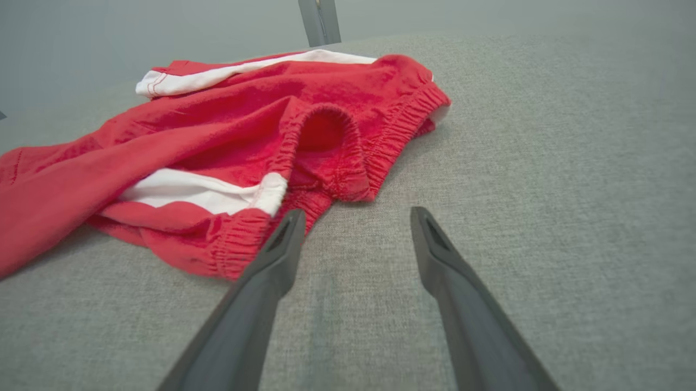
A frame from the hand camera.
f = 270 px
**Question:** What's the z-distance of pixel column 85, row 247 from the camera?
**Answer:** 0.164 metres.

**Question:** what is distance of pixel column 591, row 283 to the camera
**Answer:** 0.112 metres.

**Question:** Which one is more distant from the lens: pixel column 422, row 176 or pixel column 527, row 225?
**Answer:** Pixel column 422, row 176.

**Question:** In the actual world, pixel column 325, row 84 is how far from pixel column 85, row 247?
**Answer:** 0.188 metres.

